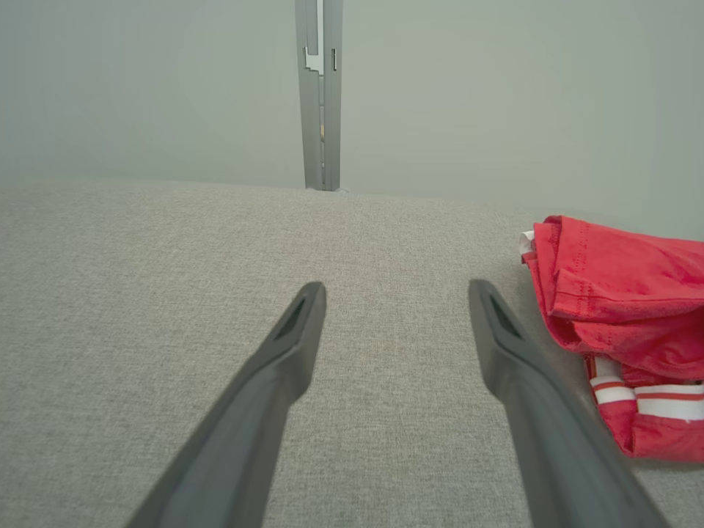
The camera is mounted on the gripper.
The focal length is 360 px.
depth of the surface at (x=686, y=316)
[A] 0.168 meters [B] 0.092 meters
[A]
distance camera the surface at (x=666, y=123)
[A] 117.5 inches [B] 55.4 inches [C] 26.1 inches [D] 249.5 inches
[C]
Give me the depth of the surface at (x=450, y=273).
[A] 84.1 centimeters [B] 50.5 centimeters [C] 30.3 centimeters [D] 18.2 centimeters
[C]
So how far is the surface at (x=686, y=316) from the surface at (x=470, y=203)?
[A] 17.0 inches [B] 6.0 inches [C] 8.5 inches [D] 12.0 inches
[D]
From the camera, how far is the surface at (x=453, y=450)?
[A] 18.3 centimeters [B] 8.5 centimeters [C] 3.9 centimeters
[A]
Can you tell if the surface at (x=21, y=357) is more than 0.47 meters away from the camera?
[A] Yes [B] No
[B]
